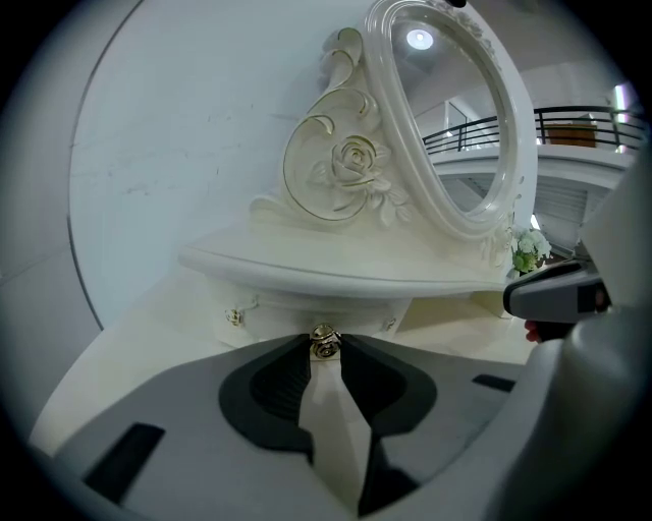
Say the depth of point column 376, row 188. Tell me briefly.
In camera coordinates, point column 376, row 188 has a depth of 19.5 cm.

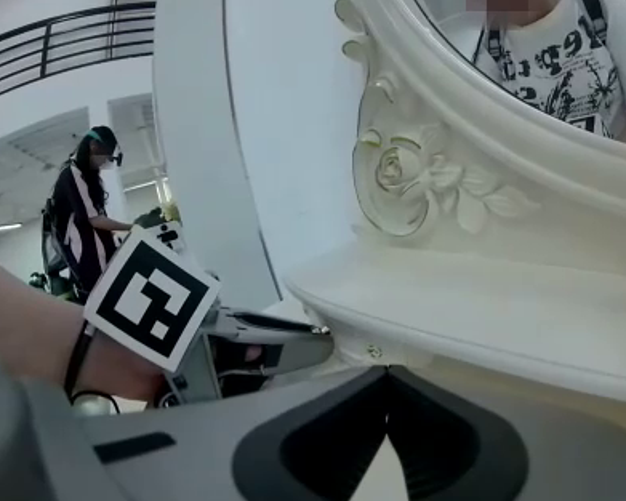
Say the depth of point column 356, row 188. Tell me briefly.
In camera coordinates, point column 356, row 188 has a depth of 31.2 cm.

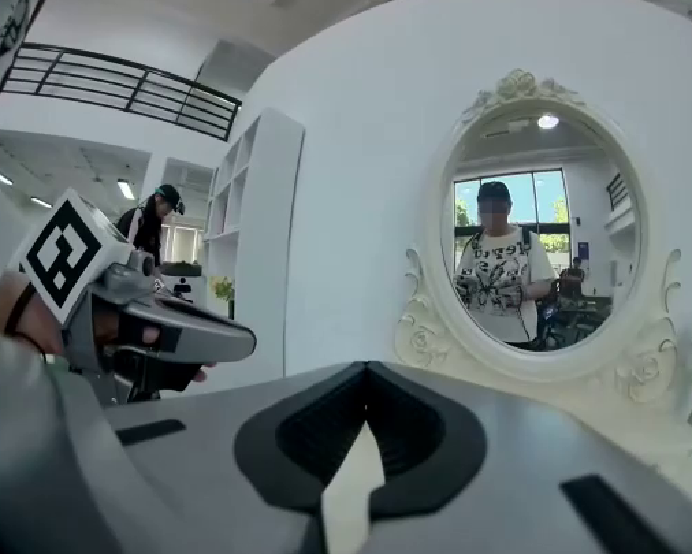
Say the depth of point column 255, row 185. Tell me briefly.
In camera coordinates, point column 255, row 185 has a depth of 86.4 cm.

